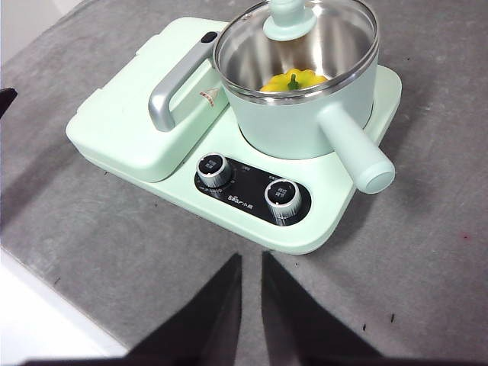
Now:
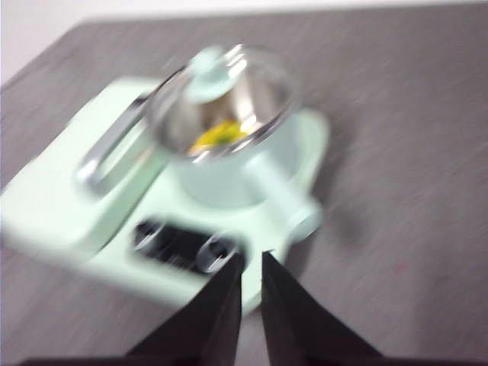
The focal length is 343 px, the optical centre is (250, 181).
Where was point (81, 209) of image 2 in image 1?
[146, 141]
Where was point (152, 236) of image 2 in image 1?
[213, 175]
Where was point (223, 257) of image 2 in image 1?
[281, 203]
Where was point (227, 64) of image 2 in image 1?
[311, 1]
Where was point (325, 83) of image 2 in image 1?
[400, 37]
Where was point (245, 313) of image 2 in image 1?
[296, 261]
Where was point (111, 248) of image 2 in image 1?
[172, 183]
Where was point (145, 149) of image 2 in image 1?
[209, 88]
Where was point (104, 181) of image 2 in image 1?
[170, 116]
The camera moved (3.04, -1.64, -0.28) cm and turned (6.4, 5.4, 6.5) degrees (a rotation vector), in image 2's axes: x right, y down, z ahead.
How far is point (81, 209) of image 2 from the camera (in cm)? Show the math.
Match in image 1: (146, 141)
Lens distortion: small
Without the rotation = (146, 141) rotated by (-6.4, -5.4, -6.5) degrees = (108, 193)
Parallax in x = 108 - 81 = 27 px
Pixels from centre = 108 - 250 = -142 px
Depth = (focal length * move right - pixels from centre * move ahead) / parallax = (343 * 3.04 - (-142) * (-0.28)) / 27 = (1042.72 - 39.76) / 27 = 1002.96 / 27 = 37.1 cm
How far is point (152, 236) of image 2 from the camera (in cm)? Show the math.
Match in image 1: (213, 175)
Lens distortion: small
Without the rotation = (213, 175) rotated by (-6.4, -5.4, -6.5) degrees = (181, 220)
Parallax in x = 181 - 152 = 29 px
Pixels from centre = 181 - 250 = -69 px
Depth = (focal length * move right - pixels from centre * move ahead) / parallax = (343 * 3.04 - (-69) * (-0.28)) / 29 = (1042.72 - 19.32) / 29 = 1023.4 / 29 = 35.3 cm
